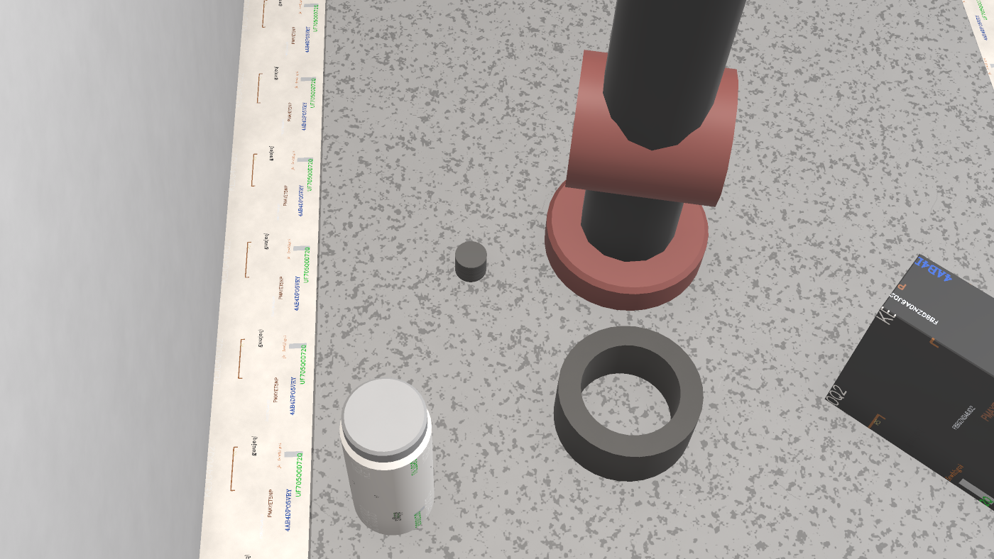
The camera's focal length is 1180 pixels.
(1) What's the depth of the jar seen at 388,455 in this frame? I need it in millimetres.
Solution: I'd say 750 millimeters.
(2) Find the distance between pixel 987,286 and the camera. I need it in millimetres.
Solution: Around 1009 millimeters.
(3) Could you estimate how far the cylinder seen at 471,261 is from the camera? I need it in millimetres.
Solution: 978 millimeters from the camera.
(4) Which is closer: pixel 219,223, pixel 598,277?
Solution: Pixel 598,277 is closer to the camera.
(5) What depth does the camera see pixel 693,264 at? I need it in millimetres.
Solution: 971 millimeters.
